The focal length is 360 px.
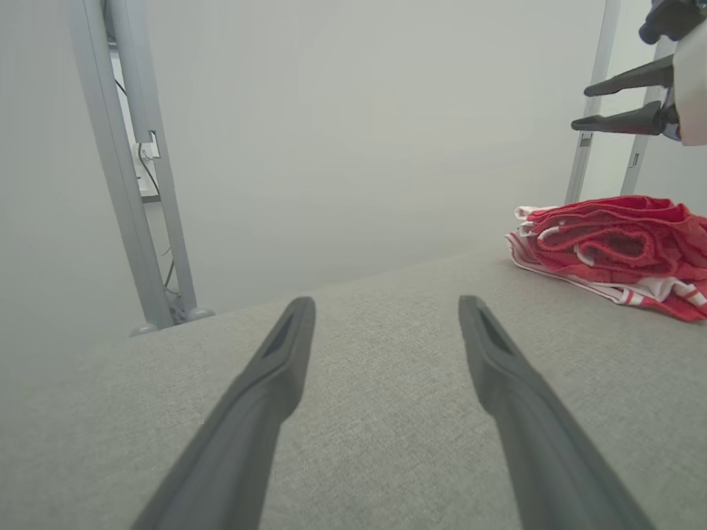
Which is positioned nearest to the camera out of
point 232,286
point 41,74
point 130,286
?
point 41,74

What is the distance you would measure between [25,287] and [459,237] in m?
0.756

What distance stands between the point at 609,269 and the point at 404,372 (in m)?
0.240

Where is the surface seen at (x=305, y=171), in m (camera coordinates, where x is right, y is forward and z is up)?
(-0.076, 0.612, 0.154)

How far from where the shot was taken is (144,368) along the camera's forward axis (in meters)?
0.244

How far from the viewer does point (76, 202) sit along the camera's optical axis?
47.1 cm

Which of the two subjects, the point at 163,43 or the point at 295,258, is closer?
the point at 163,43

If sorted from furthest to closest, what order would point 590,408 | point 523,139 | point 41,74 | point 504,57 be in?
point 523,139 → point 504,57 → point 41,74 → point 590,408

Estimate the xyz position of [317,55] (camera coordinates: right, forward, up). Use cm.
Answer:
(-5.2, 56.4, 31.7)

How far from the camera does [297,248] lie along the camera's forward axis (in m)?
0.649

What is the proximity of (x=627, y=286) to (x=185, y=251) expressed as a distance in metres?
0.563

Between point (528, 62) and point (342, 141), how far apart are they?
1.601ft

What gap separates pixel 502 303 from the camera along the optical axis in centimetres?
30.2

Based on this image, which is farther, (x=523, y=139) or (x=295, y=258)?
(x=523, y=139)

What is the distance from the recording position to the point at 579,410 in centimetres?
18.1

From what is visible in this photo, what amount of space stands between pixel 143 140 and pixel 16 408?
14.93 inches

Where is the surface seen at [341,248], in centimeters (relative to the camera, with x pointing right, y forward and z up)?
(-2.1, 69.2, 3.1)

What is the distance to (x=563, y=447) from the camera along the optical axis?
0.056 m

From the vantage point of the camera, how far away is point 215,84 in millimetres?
514

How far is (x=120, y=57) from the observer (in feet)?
1.497

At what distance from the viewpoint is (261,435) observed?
0.209 ft

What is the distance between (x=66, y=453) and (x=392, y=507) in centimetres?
15.8

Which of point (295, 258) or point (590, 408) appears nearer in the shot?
point (590, 408)
